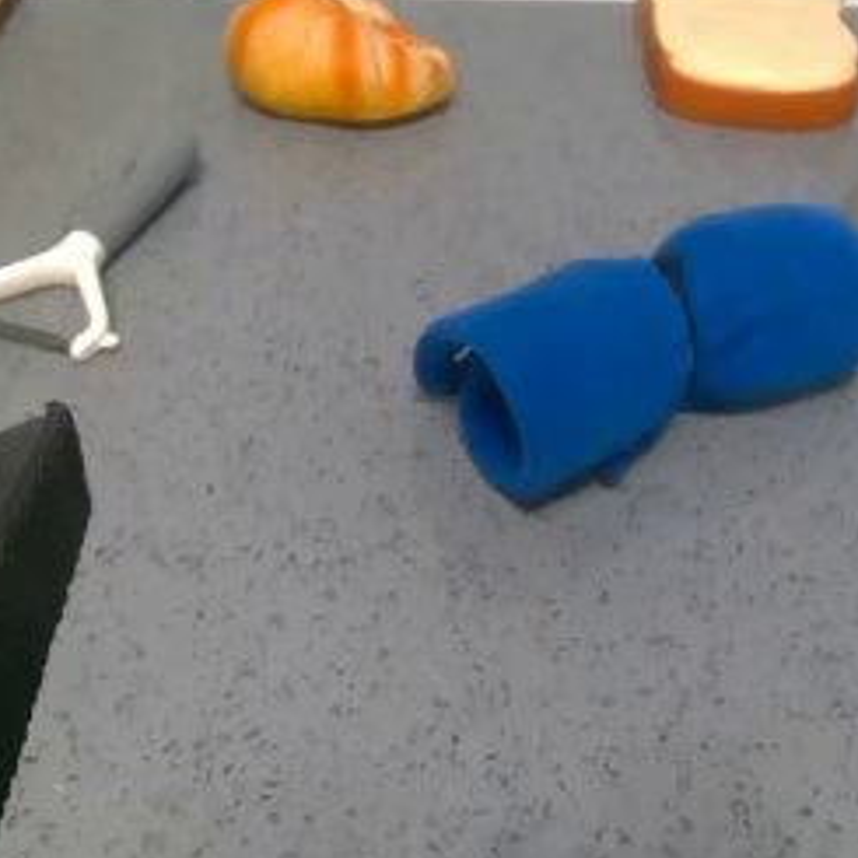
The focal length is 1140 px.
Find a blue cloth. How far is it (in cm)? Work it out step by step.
Pixel: (562, 358)
Edge pixels: (464, 426), (686, 329)
Size in the image = √((686 − 464)² + (426 − 329)²) = 242 px
Actual size ≈ 7.5 cm
Depth = focal length × actual size ÷ size in the image = 1140 × 7.5 ÷ 242 = 35.3 cm
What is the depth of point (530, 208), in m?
0.487
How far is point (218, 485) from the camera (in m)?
0.367
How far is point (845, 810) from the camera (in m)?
0.287
